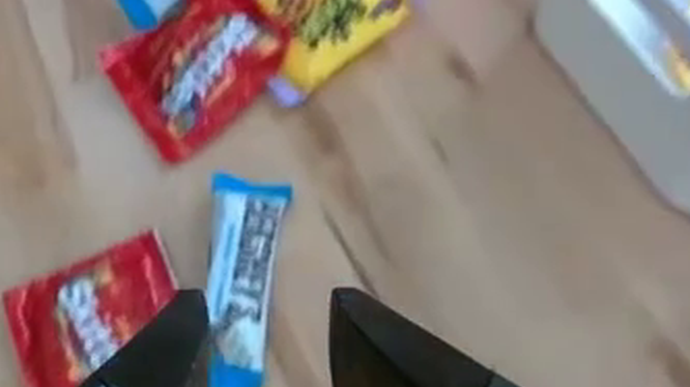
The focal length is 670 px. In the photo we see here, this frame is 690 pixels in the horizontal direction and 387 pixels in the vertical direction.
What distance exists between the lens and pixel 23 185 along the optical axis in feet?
0.956

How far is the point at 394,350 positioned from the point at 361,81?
0.780ft

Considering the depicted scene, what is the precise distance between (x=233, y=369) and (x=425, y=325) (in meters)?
0.075

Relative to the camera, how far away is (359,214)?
283 millimetres

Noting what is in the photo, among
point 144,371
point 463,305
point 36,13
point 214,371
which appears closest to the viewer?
point 144,371

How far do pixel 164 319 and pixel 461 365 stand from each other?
0.037m

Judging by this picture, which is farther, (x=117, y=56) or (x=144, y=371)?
(x=117, y=56)

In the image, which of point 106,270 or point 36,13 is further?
point 36,13

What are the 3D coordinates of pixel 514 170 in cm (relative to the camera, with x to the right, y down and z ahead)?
(6.7, -0.9, 29.1)

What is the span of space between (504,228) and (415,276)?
40 mm

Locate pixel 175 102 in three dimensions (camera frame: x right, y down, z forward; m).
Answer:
(-0.077, -0.041, 0.298)

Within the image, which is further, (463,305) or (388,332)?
(463,305)

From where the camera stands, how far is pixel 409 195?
0.286m

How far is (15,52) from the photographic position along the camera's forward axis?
324 millimetres

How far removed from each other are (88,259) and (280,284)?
82 millimetres

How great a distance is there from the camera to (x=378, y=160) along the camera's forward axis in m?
0.294

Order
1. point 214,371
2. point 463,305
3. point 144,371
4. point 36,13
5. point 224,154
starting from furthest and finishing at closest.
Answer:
1. point 36,13
2. point 224,154
3. point 463,305
4. point 214,371
5. point 144,371

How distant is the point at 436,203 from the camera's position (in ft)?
0.934

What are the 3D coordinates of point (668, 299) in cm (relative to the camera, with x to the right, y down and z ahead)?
(11.5, 3.9, 26.7)

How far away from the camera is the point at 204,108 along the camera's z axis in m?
0.296

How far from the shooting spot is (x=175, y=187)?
290mm

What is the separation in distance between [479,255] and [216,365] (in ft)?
0.362

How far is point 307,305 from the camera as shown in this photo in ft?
0.875
